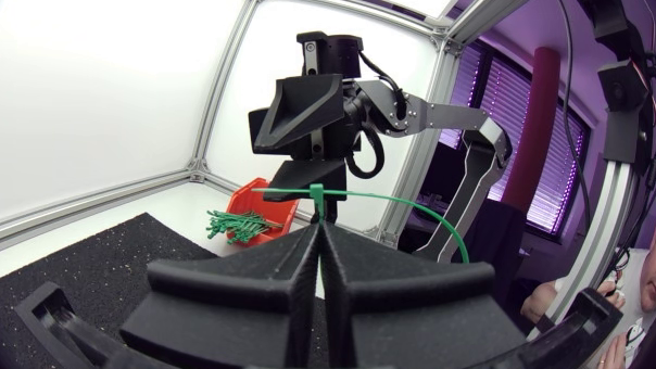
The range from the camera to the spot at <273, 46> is 29.1 in.
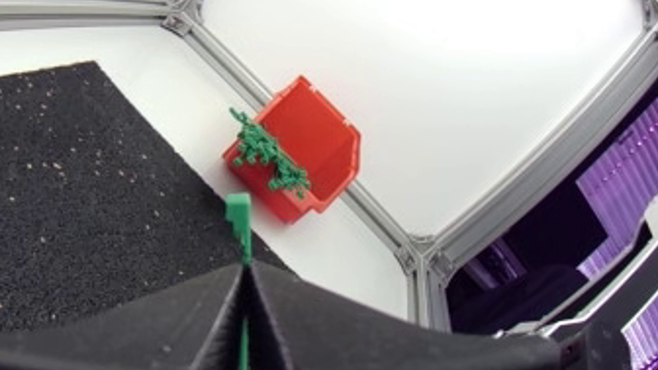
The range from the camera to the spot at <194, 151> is 21.4 in.
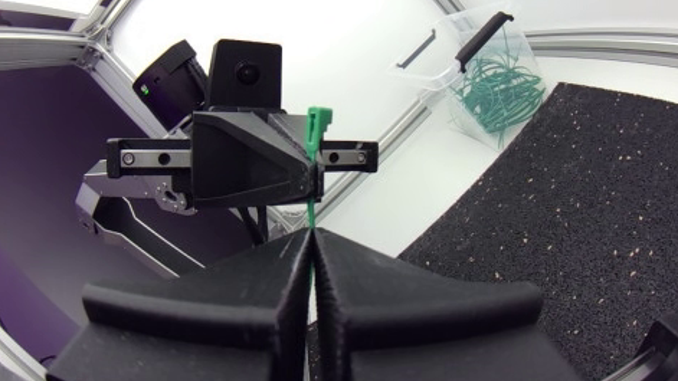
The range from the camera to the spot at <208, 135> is 5.9 in.
